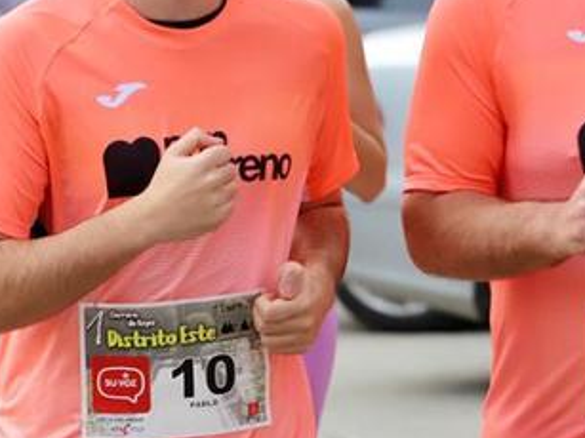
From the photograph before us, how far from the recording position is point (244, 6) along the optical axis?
15.5 feet

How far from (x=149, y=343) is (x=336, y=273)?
1.15ft

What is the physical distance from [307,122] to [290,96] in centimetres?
6

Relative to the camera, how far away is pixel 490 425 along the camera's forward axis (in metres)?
4.83

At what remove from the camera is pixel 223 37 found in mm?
4678

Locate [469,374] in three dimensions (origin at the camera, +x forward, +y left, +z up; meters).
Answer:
(12.03, -0.62, -0.55)

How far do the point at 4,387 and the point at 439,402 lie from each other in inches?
260

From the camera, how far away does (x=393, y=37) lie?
11.5 metres

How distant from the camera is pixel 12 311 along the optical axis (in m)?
4.54

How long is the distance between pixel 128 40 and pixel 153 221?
0.34 meters

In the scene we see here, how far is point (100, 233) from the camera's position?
4.45 m

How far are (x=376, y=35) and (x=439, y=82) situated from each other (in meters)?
7.01

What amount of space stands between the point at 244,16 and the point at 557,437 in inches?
28.7

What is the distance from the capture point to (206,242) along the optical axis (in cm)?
466

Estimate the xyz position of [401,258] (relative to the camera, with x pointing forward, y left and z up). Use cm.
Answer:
(1145, -36, -13)

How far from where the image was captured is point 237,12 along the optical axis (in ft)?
15.5

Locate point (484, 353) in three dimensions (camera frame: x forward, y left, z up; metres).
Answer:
(12.50, -0.70, -0.49)

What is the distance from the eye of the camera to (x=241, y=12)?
472 centimetres
